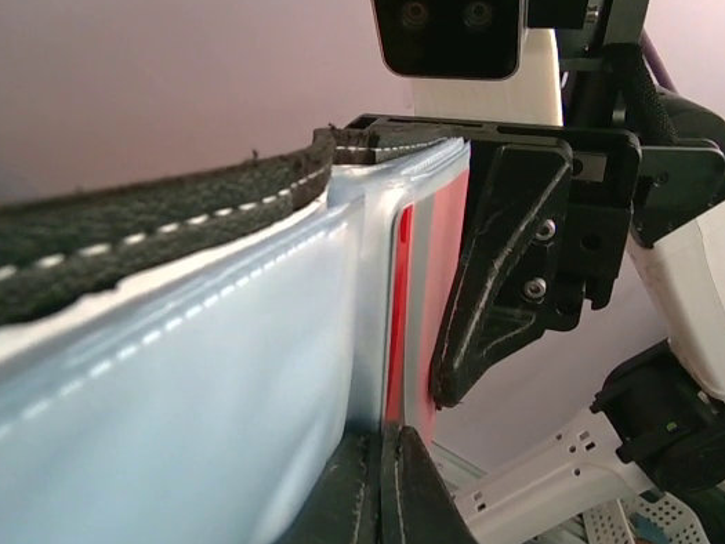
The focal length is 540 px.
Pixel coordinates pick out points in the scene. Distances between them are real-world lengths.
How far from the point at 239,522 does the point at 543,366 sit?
2.467ft

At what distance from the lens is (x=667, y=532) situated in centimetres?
94.3

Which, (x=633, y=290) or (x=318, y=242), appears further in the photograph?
(x=633, y=290)

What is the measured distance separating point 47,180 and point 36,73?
0.459 ft

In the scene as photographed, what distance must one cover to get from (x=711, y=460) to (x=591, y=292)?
0.272 m

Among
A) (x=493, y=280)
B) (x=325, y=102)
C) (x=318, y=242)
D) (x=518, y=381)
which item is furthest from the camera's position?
(x=518, y=381)

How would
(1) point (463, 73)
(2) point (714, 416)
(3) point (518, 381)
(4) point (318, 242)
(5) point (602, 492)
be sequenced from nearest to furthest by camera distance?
(4) point (318, 242) → (1) point (463, 73) → (2) point (714, 416) → (5) point (602, 492) → (3) point (518, 381)

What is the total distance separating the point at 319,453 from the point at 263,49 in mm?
629

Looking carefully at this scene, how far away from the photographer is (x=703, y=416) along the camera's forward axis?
0.366 meters

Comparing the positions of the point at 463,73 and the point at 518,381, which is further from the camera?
the point at 518,381

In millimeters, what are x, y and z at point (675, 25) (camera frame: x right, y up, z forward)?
(326, 256, 545)

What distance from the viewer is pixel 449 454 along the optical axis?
2.726 ft

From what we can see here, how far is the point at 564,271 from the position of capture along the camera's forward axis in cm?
18.7

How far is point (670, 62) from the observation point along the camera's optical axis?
1.841ft

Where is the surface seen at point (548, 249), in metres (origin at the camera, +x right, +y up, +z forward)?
(0.058, 0.007, 0.166)

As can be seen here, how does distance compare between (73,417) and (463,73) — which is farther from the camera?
(463,73)

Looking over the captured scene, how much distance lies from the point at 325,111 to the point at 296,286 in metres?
0.614

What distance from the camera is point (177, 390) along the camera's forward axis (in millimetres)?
53

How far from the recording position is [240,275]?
5.8 centimetres

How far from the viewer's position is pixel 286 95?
2.123ft

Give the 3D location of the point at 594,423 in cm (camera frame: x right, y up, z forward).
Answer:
(18.3, -11.9, 42.2)

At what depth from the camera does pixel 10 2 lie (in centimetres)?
65.0

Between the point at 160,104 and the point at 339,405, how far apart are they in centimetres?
68.2
